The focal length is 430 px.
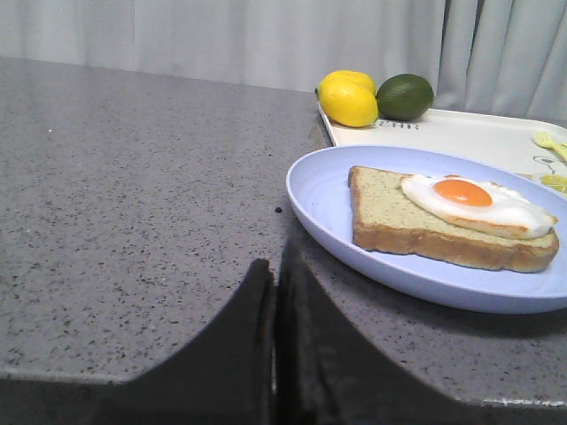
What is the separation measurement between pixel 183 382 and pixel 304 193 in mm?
280

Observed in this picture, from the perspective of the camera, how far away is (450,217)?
29.3cm

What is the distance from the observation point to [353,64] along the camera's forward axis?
75.7 cm

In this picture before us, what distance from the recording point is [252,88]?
740 mm

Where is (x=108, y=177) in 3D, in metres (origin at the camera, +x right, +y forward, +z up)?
(-0.144, 0.357, 0.013)

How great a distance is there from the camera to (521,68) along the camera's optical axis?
759mm

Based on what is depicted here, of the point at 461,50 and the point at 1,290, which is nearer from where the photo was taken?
the point at 1,290

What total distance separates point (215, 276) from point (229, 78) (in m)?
0.562

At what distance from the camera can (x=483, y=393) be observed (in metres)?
0.197

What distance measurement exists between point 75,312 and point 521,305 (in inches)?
8.79

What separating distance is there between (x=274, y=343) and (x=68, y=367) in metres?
0.123

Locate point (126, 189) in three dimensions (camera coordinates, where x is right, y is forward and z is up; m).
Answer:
(-0.123, 0.339, 0.002)

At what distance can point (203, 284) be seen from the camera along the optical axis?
0.800 ft

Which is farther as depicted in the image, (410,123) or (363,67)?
(363,67)

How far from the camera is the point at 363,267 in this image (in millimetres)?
247

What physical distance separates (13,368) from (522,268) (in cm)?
28.7

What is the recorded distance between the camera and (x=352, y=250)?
241 mm

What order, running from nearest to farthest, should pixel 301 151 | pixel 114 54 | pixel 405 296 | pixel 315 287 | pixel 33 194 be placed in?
pixel 315 287
pixel 405 296
pixel 33 194
pixel 301 151
pixel 114 54

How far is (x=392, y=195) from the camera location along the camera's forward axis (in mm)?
327

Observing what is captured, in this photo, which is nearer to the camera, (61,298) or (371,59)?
(61,298)

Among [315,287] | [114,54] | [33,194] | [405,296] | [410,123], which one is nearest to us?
[315,287]

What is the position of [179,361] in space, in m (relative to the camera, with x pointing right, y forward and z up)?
(-0.016, 0.069, -0.027)

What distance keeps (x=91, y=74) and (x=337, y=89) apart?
39.1cm
